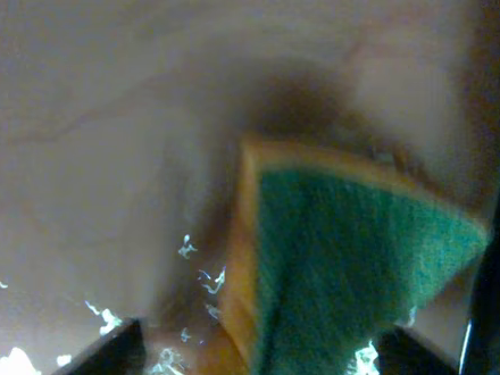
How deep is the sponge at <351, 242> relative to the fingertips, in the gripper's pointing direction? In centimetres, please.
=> It's 0.5cm.
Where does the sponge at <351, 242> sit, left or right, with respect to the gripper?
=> It's right for the sponge at <351, 242>.
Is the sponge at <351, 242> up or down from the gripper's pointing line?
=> Go up.
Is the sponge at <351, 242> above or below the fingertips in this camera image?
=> The sponge at <351, 242> appears above the fingertips in the camera image.
